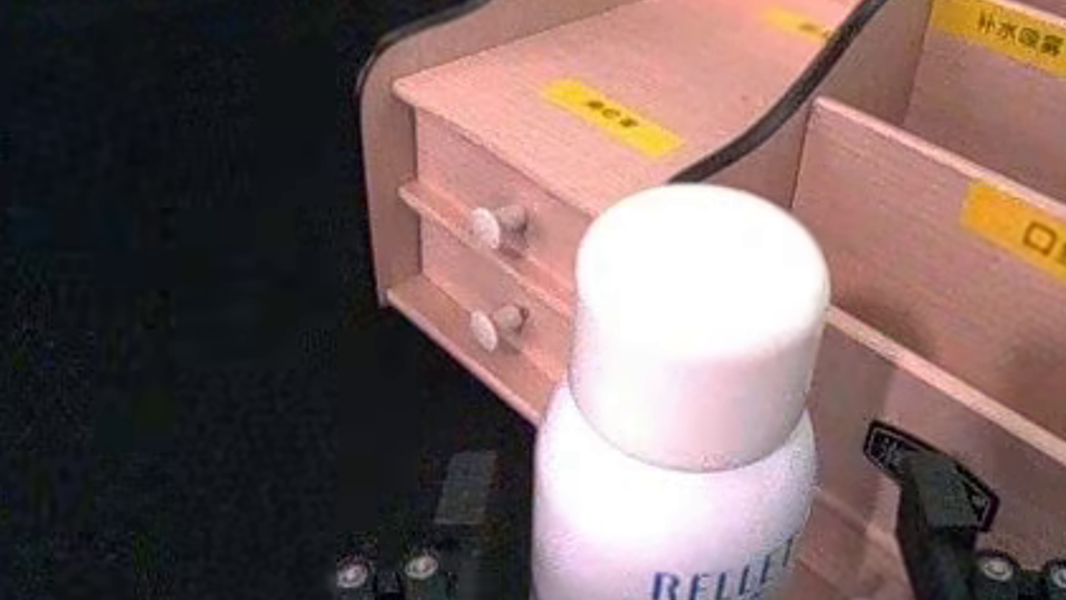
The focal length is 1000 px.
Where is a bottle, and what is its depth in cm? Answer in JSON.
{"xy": [674, 439], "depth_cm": 13.2}
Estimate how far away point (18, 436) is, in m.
0.28
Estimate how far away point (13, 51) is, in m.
0.47
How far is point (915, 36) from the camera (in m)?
0.30
